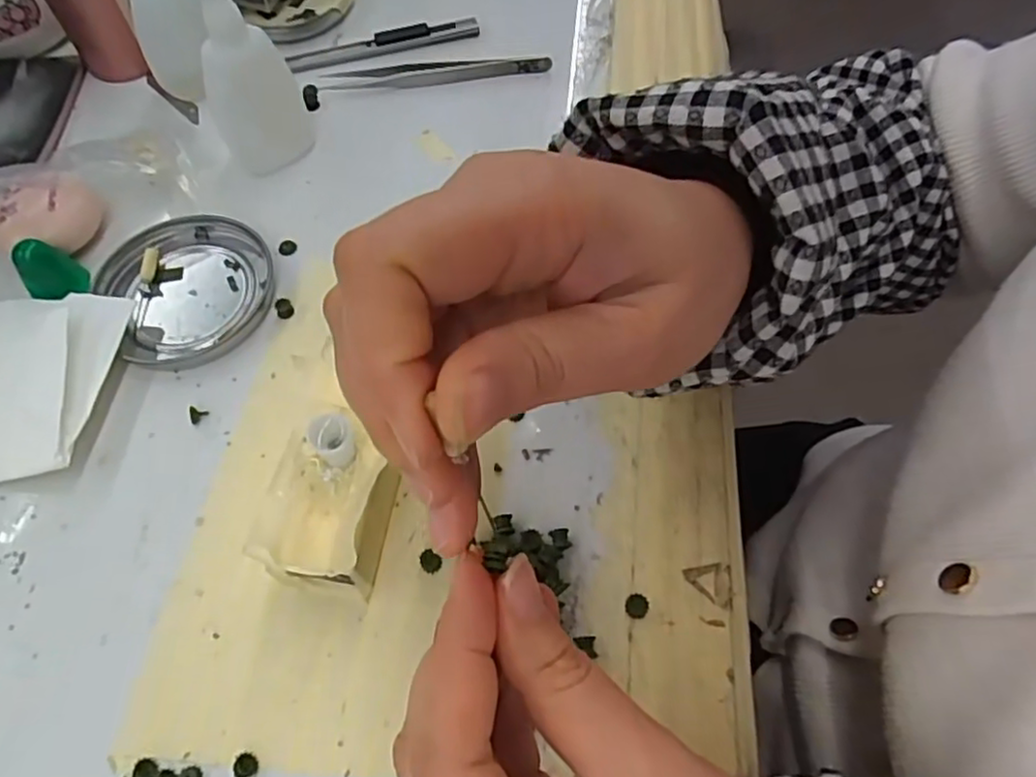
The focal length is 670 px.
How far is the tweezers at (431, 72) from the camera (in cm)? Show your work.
Edges: (311, 86), (552, 62)
Physical span across the line of sight ≈ 13.5 cm
Span in pixels = √((552 − 311)² + (86 − 62)²) = 242 px
Depth = focal length × physical span / span in pixels = 670 × 13.5 / 242 = 37.4 cm
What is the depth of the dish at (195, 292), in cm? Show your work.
Edges: (93, 288), (276, 288)
Physical span across the line of sight ≈ 8.3 cm
Span in pixels = 276 − 93 = 183 px
Depth = focal length × physical span / span in pixels = 670 × 8.3 / 183 = 30.4 cm
